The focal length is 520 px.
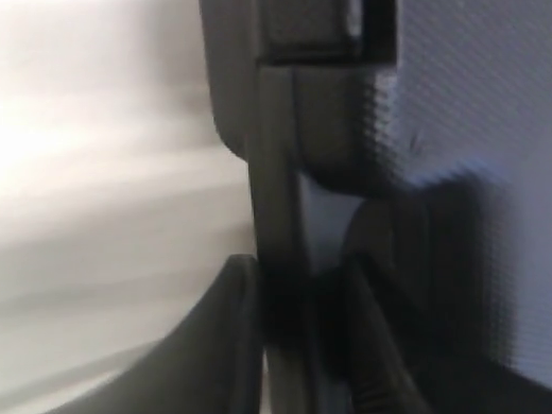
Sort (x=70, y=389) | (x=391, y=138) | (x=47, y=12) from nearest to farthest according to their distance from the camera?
(x=391, y=138)
(x=47, y=12)
(x=70, y=389)

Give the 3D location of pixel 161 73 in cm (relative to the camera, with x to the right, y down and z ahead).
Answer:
(-3.7, -4.4, 17.1)

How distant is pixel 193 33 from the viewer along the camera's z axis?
0.171 metres

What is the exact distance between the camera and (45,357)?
7.16 inches

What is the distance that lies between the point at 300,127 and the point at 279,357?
3.6 centimetres

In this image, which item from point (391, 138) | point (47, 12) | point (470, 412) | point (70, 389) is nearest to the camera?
point (470, 412)

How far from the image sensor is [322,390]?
101 mm

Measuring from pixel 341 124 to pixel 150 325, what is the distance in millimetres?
137

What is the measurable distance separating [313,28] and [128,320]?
142 millimetres

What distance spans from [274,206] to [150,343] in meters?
0.119

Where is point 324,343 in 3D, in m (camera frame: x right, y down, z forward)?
(0.009, 0.024, 0.095)

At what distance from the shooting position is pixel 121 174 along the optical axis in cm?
17.5

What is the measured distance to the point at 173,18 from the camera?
168mm

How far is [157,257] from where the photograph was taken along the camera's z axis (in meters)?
0.187

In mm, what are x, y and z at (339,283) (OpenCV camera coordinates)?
(12, 14, 99)

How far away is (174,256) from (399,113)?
127 mm

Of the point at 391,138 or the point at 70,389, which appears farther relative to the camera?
the point at 70,389

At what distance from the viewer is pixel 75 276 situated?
0.178 m

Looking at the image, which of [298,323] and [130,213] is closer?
[298,323]

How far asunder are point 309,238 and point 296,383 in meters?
0.030

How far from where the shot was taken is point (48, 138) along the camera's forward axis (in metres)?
0.164

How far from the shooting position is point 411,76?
79 millimetres

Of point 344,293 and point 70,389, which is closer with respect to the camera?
point 344,293
